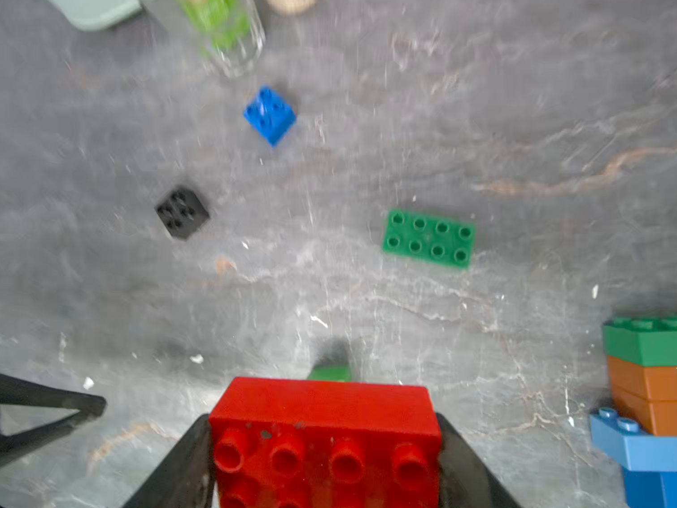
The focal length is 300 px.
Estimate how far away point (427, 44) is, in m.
0.25
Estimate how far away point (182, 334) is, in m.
0.28
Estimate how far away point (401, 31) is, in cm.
25.8
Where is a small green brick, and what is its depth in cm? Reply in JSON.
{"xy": [430, 238], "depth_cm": 22.5}
